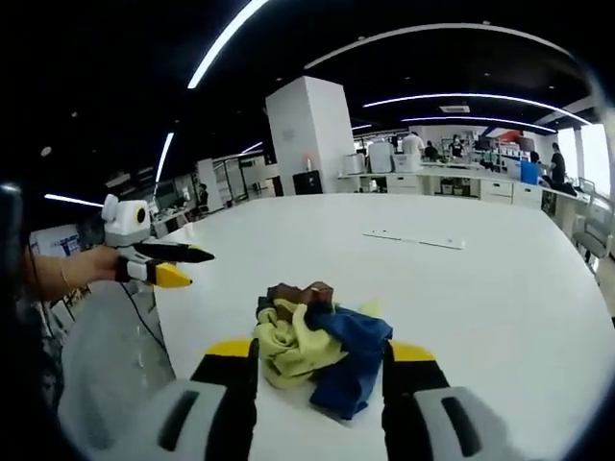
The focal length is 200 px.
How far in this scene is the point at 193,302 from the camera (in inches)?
15.80

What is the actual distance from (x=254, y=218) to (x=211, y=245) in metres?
0.35

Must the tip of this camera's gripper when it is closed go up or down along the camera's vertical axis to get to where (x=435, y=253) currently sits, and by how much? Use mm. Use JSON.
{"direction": "up", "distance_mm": 43}

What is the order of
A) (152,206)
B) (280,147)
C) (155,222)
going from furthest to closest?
(152,206) → (155,222) → (280,147)

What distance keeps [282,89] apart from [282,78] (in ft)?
0.70

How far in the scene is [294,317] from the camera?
0.676 ft

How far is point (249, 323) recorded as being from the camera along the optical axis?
0.32 m

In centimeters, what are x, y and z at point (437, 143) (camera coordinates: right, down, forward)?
(375.4, -325.4, 490.4)

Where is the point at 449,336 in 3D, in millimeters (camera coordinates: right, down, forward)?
(175, 118, 209)

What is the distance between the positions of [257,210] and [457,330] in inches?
50.50

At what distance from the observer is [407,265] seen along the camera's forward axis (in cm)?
39.1

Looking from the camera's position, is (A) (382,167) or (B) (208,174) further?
(B) (208,174)

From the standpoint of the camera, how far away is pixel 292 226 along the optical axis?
799mm

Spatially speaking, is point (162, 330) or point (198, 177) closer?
point (162, 330)

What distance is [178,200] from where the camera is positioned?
4.85 m

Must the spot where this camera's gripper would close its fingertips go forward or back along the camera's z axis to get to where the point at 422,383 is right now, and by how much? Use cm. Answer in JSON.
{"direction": "back", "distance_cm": 7.1}

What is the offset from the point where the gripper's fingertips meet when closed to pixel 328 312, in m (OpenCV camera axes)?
(0.002, 0.020, 0.100)

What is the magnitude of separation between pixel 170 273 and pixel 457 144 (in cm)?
625.3

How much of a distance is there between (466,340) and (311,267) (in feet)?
1.15

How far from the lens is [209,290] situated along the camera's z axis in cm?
44.2

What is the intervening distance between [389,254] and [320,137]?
271.6cm

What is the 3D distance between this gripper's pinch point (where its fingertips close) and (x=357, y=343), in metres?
0.08

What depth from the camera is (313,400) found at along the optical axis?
17.2 cm

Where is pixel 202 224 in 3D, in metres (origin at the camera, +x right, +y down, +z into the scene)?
(-0.851, -0.175, 1.327)

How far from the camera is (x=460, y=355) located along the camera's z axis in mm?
176

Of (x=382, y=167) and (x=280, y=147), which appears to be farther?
(x=280, y=147)

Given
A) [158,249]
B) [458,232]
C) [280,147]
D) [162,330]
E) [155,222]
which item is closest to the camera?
[158,249]
